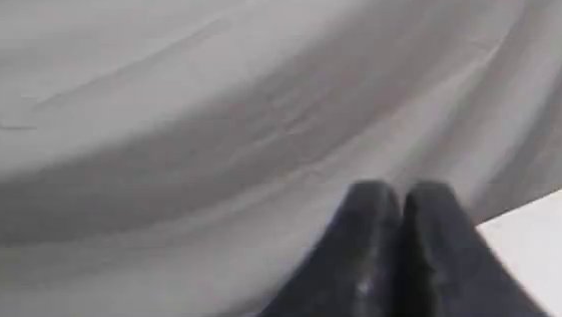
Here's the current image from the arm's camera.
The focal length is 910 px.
Give me the range from the camera to the spot at pixel <4, 202>. Measure in m. Tell me briefly. About 1.37m.
How far apart are the spot at pixel <266, 246> and the spot at pixel <438, 303> in real space, point to point? Measure in m. Tell me briefly. It comes to 1.35m.
I'm trying to tell which is farther from the camera, the spot at pixel <531, 86> or the spot at pixel <438, 303>. Tell me briefly. The spot at pixel <531, 86> is further away.
Are the camera and the spot at pixel <557, 166> separated by more than 0.86m? Yes.
